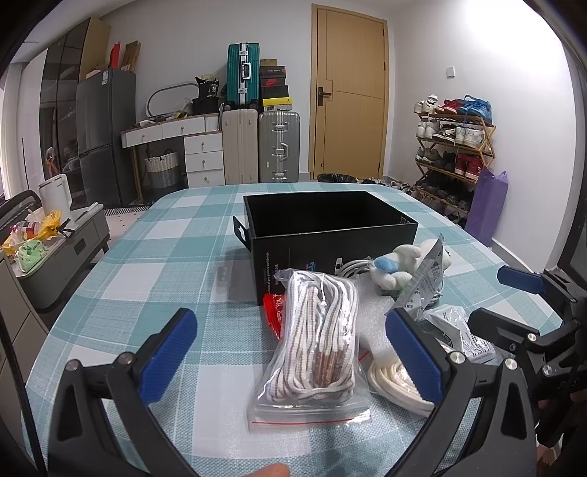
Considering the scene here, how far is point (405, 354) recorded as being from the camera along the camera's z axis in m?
0.08

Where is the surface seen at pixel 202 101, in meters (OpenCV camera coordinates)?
(-0.753, -1.201, 1.511)

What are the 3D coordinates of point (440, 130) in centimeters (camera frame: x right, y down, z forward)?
(109.6, -84.2, 123.7)

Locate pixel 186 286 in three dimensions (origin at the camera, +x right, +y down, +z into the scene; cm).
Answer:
(-11.8, 4.7, 23.0)

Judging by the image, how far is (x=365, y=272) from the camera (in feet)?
0.69

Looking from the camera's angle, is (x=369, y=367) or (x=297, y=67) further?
(x=297, y=67)

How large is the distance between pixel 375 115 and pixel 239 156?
1603 millimetres

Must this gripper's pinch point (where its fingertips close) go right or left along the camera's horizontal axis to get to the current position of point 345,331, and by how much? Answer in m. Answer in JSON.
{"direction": "right", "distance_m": 0.036}

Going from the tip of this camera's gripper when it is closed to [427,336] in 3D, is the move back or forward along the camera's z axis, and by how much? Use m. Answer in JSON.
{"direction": "back", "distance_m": 0.054}

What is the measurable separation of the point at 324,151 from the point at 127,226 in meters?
2.04

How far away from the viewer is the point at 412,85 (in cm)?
164.6

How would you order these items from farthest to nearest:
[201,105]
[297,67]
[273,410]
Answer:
1. [297,67]
2. [201,105]
3. [273,410]

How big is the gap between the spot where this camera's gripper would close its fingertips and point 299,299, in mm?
20

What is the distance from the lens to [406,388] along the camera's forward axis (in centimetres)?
11.4

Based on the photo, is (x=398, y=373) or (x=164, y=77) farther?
(x=164, y=77)

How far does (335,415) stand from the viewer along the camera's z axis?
0.383ft

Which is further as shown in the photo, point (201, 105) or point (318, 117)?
point (318, 117)

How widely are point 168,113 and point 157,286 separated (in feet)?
7.08

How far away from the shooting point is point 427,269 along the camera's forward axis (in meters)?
0.14

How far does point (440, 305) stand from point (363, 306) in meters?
0.12

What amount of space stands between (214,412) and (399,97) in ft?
9.21

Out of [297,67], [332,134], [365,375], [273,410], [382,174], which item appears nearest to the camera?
[273,410]

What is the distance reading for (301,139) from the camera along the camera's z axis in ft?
7.22

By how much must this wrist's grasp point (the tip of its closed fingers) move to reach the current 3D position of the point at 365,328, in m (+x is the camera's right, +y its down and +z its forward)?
(0.053, 0.027, 0.019)

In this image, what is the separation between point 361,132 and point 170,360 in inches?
104.18

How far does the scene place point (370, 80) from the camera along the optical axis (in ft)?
6.26

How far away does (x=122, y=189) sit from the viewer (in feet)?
5.43
